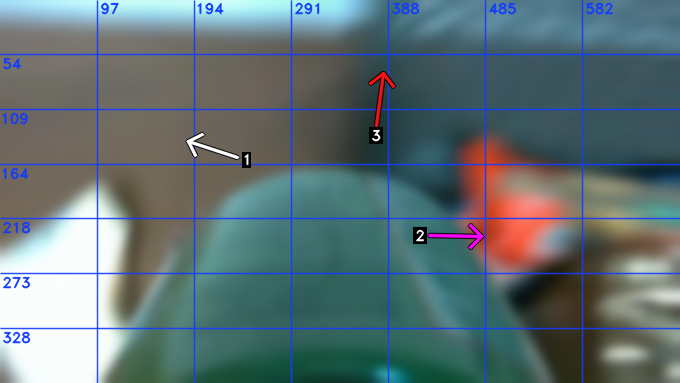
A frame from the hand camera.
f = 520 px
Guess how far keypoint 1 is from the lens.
About 53.5 cm.
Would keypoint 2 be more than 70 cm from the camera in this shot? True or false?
false
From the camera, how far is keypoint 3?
It's about 56.2 cm away.
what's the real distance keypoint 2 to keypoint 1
About 31.0 cm.
